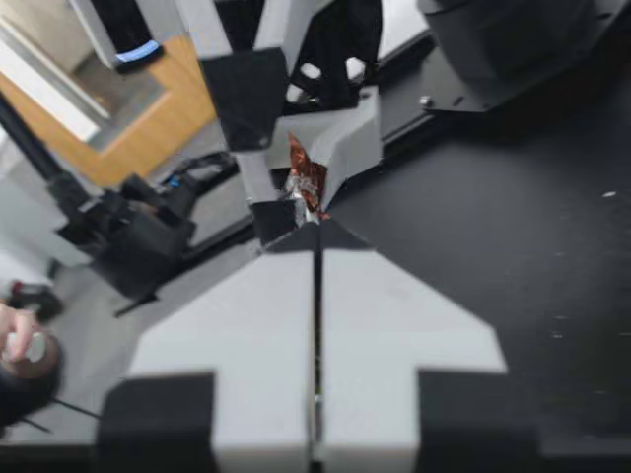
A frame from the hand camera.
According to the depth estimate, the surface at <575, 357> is 32.7 cm from the camera.
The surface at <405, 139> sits 62.2 cm from the camera.
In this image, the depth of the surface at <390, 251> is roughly 50.6 cm.
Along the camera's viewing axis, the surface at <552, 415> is 31.6 cm out.
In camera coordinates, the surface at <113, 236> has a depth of 81.2 cm.
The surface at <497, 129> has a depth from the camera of 52.5 cm.
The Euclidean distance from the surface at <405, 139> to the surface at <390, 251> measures 16.2 cm.
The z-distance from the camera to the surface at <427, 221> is 50.3 cm.
